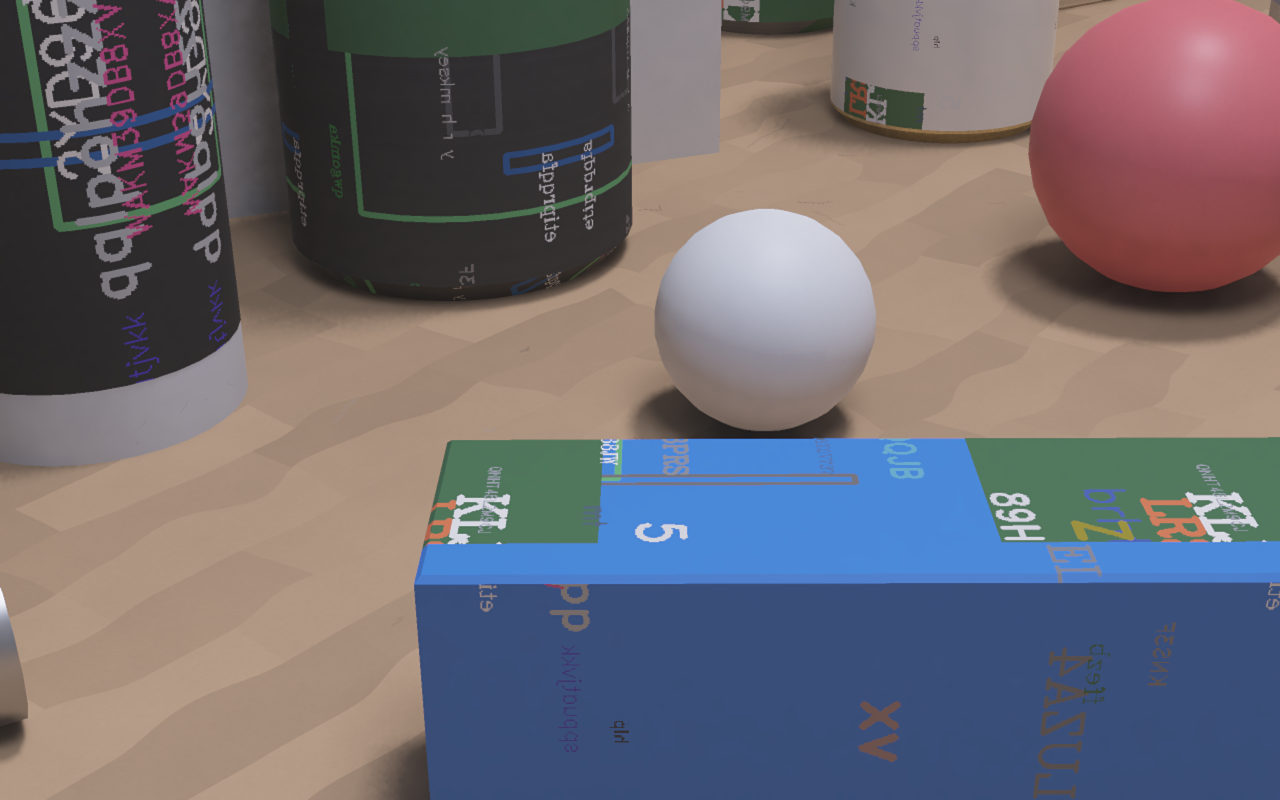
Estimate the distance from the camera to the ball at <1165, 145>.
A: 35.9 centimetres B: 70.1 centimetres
A: 35.9 centimetres
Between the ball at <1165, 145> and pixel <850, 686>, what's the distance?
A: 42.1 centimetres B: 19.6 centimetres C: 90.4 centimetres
B: 19.6 centimetres
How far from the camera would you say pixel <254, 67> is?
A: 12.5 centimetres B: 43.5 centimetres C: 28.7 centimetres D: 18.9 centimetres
B: 43.5 centimetres
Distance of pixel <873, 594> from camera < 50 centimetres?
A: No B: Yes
B: Yes
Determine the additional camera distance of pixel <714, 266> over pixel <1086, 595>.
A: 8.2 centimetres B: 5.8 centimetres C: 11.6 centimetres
C: 11.6 centimetres
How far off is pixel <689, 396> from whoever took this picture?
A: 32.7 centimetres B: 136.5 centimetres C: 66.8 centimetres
A: 32.7 centimetres
